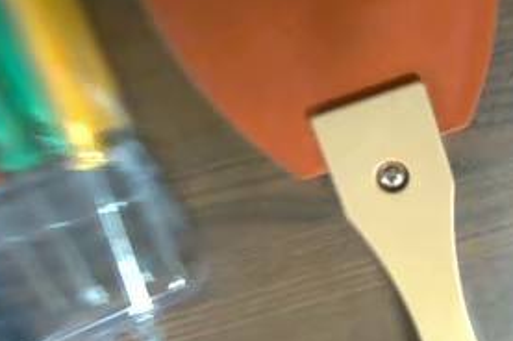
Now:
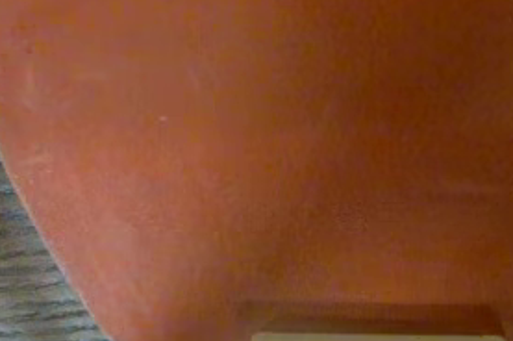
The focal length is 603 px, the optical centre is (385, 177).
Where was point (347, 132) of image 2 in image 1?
out of view
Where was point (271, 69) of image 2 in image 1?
out of view
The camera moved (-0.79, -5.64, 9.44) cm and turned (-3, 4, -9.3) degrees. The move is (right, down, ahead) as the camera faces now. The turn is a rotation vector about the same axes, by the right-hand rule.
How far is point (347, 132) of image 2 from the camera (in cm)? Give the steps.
In image 1: out of view, so can't triangulate
Estimated depth ≈ 7.0 cm
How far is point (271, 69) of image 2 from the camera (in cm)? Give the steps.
In image 1: out of view, so can't triangulate
Estimated depth ≈ 6.8 cm
